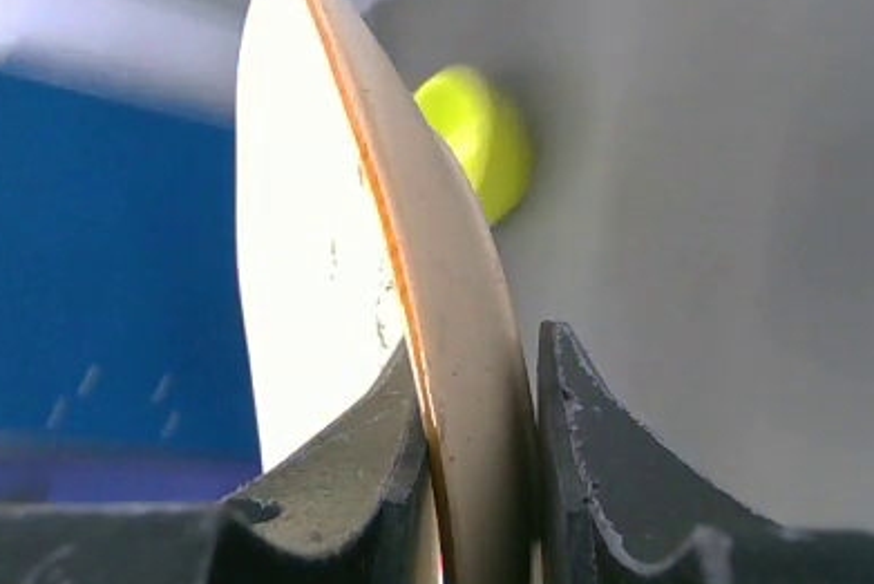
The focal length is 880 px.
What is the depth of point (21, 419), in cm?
64.0
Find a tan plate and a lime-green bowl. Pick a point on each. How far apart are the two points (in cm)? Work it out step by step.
Tan plate: at (338, 202), depth ≈ 22.2 cm
Lime-green bowl: at (472, 115), depth ≈ 52.0 cm
Offset across the image ≈ 6.1 cm
Depth offset = 52.0 - 22.2 = 29.8 cm
Straight-line distance = √(offset across the image² + depth offset²) = √(6.1² + 29.8²) = 30.4 cm
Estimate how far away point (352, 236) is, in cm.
22.5
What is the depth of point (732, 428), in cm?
40.3
